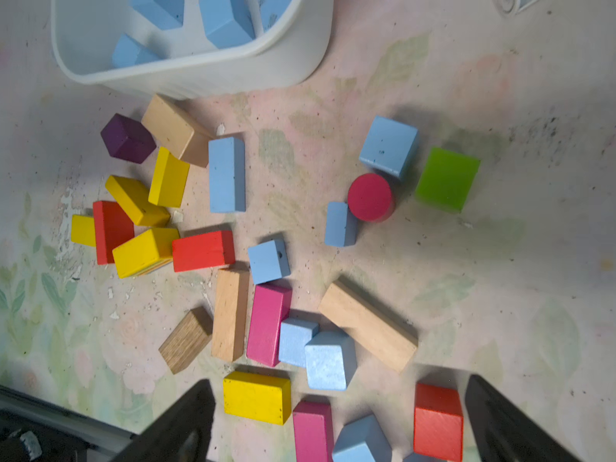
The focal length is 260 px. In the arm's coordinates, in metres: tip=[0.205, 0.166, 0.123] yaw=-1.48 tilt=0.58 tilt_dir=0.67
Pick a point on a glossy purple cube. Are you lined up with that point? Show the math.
Glossy purple cube: at (128, 138)
Spot straight below the gripper: (381, 316)
Offset right in the image ≈ -0.240 m
Offset up in the image ≈ 0.141 m
Image right, in the arm's axes = (cos(yaw), sin(yaw)) = (cos(-1.48), sin(-1.48)) = (0.091, -0.996)
Image up, in the arm's axes = (-sin(yaw), cos(yaw)) = (0.996, 0.091)
Move = offset right × image right + offset up × image up = -0.240 × (0.091, -0.996) + 0.141 × (0.996, 0.091) = (0.119, 0.252) m
Goal = tip + move = (0.205, 0.166) + (0.119, 0.252) = (0.324, 0.418) m
Length of the move = √(0.119² + 0.252²) = 0.279 m
Lined up (within 0.02 m)? 0.279 ≥ 0.02, so no
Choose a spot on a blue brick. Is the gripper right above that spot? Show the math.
Blue brick: at (390, 146)
Spot straight below the gripper: (381, 316)
Offset right in the image ≈ 0.008 m
Offset up in the image ≈ 0.109 m
Image right, in the arm's axes = (cos(yaw), sin(yaw)) = (cos(-1.48), sin(-1.48)) = (0.091, -0.996)
Image up, in the arm's axes = (-sin(yaw), cos(yaw)) = (0.996, 0.091)
Move = offset right × image right + offset up × image up = 0.008 × (0.091, -0.996) + 0.109 × (0.996, 0.091) = (0.109, 0.002) m
Goal = tip + move = (0.205, 0.166) + (0.109, 0.002) = (0.314, 0.168) m
Length of the move = √(0.109² + 0.002²) = 0.109 m
Lined up (within 0.02 m)? 0.109 ≥ 0.02, so no
